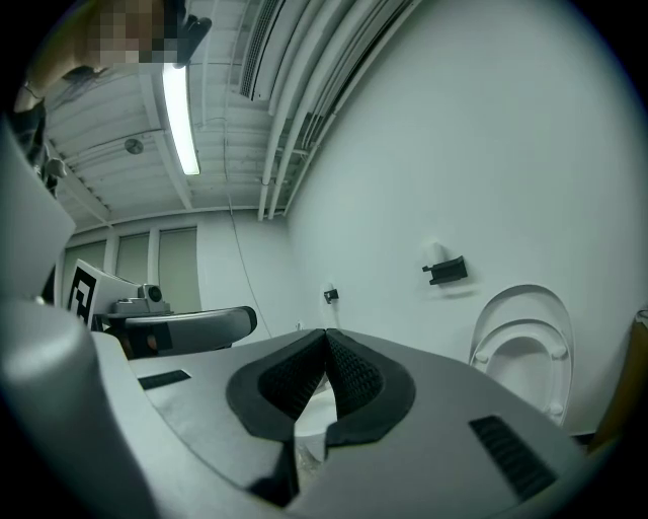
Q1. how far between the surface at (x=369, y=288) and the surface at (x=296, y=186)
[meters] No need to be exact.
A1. I'd say 1.63 m.

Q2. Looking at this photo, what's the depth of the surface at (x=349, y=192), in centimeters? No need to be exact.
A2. It's 117 cm away.

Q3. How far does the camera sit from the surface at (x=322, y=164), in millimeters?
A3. Its depth is about 1467 mm.

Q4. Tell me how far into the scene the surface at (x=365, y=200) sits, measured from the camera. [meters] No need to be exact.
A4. 1.04 m from the camera.

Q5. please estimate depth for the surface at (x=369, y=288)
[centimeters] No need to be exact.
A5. The depth is 113 cm.

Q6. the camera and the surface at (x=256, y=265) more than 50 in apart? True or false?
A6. True

